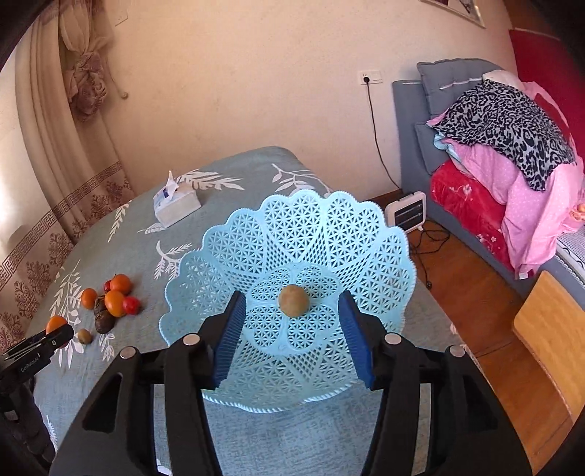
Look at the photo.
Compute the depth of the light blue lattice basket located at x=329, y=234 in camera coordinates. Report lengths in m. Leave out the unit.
0.231
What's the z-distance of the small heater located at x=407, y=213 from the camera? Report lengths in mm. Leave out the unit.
1172
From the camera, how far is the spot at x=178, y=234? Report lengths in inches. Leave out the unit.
14.7
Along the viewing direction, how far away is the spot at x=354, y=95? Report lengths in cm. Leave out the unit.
109.2
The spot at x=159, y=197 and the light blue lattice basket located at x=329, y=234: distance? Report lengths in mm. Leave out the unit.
397
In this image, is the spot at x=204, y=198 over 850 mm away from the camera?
no
